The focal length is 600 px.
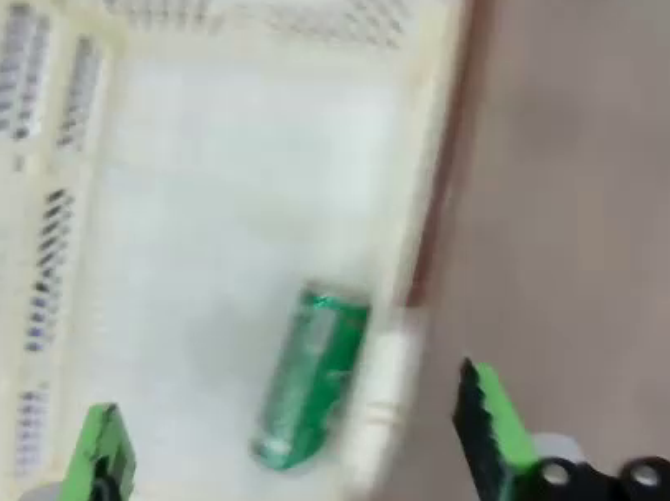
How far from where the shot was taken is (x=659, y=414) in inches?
17.07

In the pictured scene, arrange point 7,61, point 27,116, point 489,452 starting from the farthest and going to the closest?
point 27,116, point 7,61, point 489,452

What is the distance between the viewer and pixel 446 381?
44.1 cm

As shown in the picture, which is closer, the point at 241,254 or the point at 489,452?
the point at 489,452

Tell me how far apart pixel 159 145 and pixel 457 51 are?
0.278 m

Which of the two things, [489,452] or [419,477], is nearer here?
[489,452]

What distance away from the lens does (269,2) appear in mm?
301

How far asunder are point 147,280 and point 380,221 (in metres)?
0.183

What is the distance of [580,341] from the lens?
433 mm

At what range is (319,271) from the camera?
43.6cm

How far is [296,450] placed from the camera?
40.0 centimetres

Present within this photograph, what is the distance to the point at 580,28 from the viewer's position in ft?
1.350

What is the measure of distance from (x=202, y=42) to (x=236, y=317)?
8.11 inches

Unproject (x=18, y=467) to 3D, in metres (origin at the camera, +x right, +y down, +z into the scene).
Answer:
(-0.235, 0.166, 0.386)

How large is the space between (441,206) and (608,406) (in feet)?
1.002

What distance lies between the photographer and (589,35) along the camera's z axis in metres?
0.411

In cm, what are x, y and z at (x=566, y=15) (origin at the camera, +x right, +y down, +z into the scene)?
(18.1, -17.7, 41.1)
